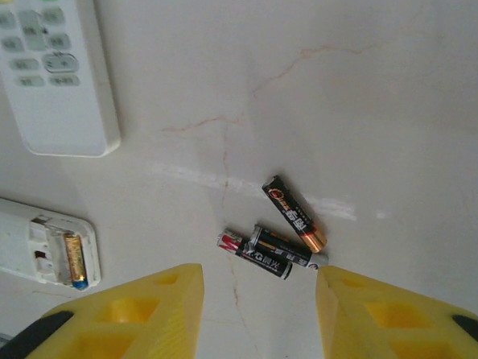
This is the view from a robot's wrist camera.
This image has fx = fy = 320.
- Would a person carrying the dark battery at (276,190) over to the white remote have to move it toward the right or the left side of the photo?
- Left
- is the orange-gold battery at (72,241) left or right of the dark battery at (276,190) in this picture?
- Left
